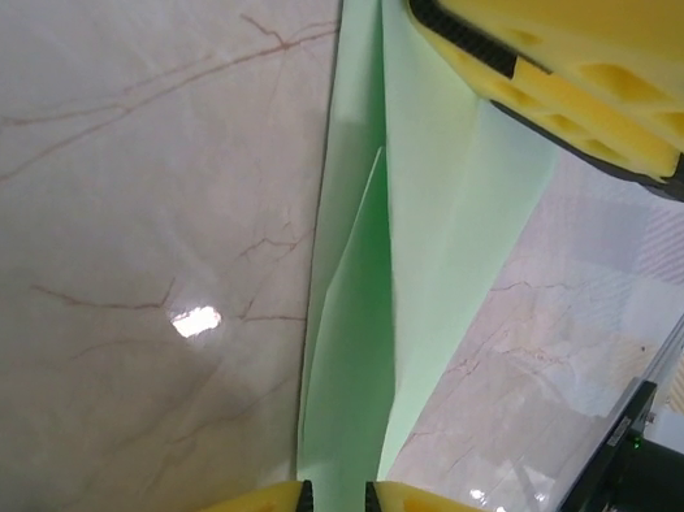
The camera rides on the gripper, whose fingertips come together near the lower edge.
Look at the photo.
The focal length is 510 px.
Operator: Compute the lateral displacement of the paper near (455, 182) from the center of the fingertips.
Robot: Right: 2.6cm.
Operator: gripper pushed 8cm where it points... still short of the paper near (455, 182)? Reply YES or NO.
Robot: NO.
